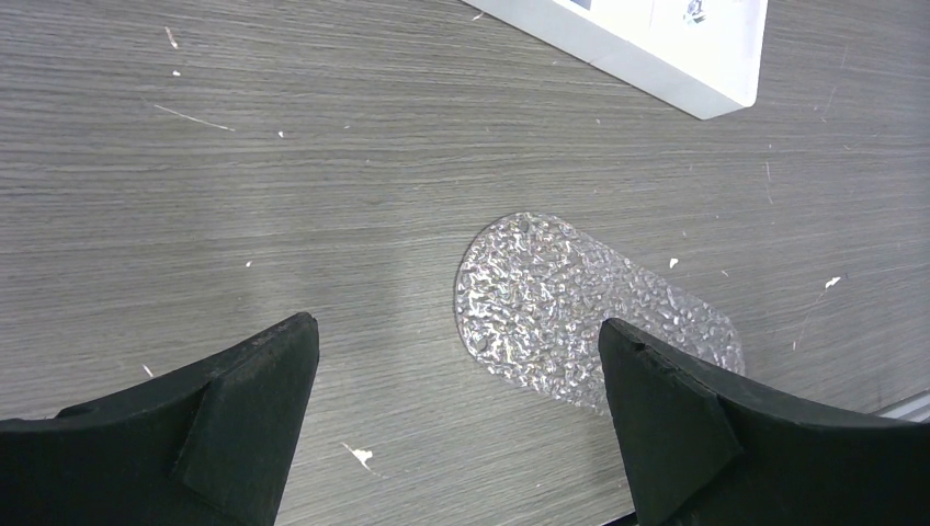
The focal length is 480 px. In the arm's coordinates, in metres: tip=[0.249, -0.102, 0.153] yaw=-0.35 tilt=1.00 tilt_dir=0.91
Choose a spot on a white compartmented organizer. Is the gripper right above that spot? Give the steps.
White compartmented organizer: pixel (647, 48)
Going straight down, the gripper lands at: (355, 310)
Error right in the picture ≈ 0.184 m
Error up in the picture ≈ 0.175 m
Picture right, in the arm's axes = (cos(yaw), sin(yaw)) = (cos(-0.35), sin(-0.35)) = (0.939, -0.343)
Picture up, in the arm's axes = (-sin(yaw), cos(yaw)) = (0.343, 0.939)
Move = error right × picture right + error up × picture up = 0.184 × (0.939, -0.343) + 0.175 × (0.343, 0.939) = (0.233, 0.101) m
Goal = tip + move = (0.249, -0.102) + (0.233, 0.101) = (0.482, -0.001) m
Length of the move = √(0.233² + 0.101²) = 0.254 m
Lined up (within 0.02 m)? 0.254 ≥ 0.02, so no
